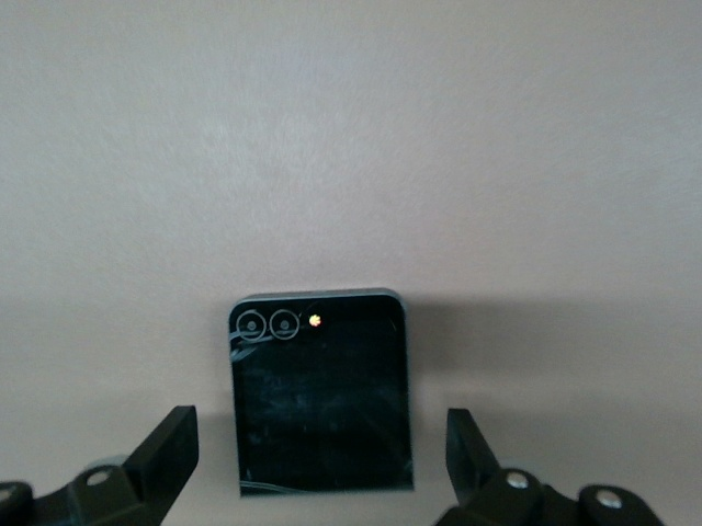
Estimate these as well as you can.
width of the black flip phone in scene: 7.1 cm
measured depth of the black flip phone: 17.3 cm
